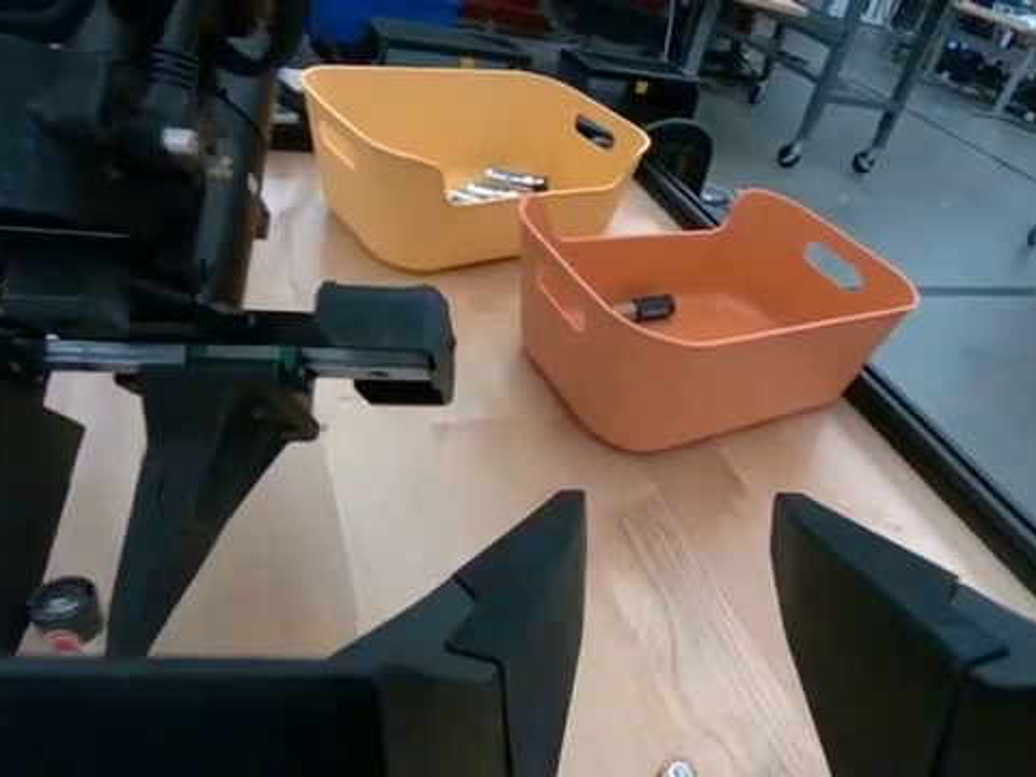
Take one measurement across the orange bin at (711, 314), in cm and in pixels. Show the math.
True size ≈ 20.1 cm
Edges: (520, 325), (906, 314)
Size in the image = √((906 - 520)² + (325 - 314)²) = 386 px
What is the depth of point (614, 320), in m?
0.294
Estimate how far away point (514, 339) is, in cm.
39.8
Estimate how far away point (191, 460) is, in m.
0.179
